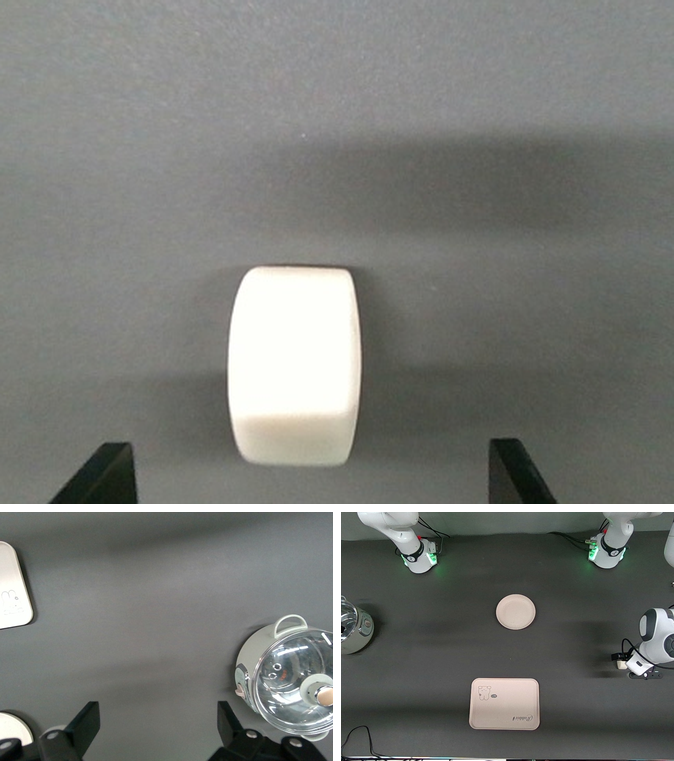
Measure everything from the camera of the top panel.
The small smooth white bun at (x=296, y=366) lies roughly 3.1 centimetres from the fingertips.
